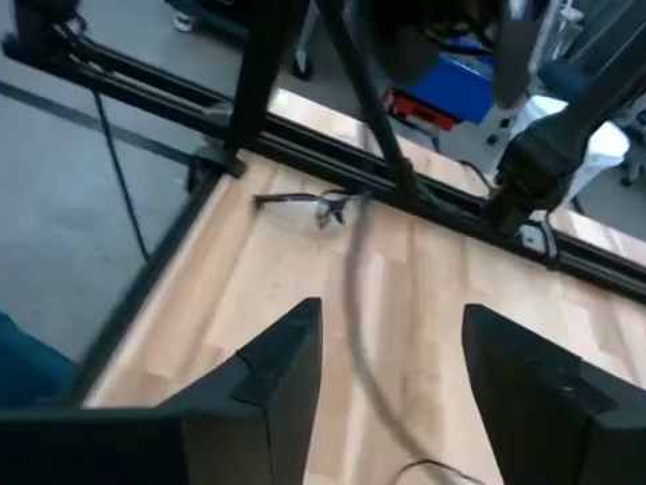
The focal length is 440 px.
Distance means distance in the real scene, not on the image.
**Question:** Calculate the distance from the spot at <51, 196> to the spot at <645, 346>. No need to be exact.
**Answer:** Roughly 59 in.

**Question:** Calculate the distance from the spot at <440, 69> to the spot at <378, 251>. No need to be exact.
**Answer:** Roughly 60 in.

**Question:** Calculate the distance from the spot at <331, 165> to the spot at <521, 338>. No need to be exact.
**Answer:** Roughly 19 in.

**Question:** Distance of the spot at <331, 165> from camera < 50 in?
**Answer:** yes

**Question:** Need the camera-distance difference: the spot at <51, 196> minus the spot at <645, 346>. No need to be exact.
**Answer:** By about 32 in.

**Question:** how far away is the spot at <440, 69> from the camera in this shot
No need to be exact.
**Answer:** Close to 69 in.

**Question:** The spot at <611, 191> and the spot at <378, 251>: which is further from the camera?
**Answer:** The spot at <611, 191> is the more distant one.

**Question:** Find the depth of the spot at <521, 338>. No need to be exact.
**Answer:** I'd say 3 in.

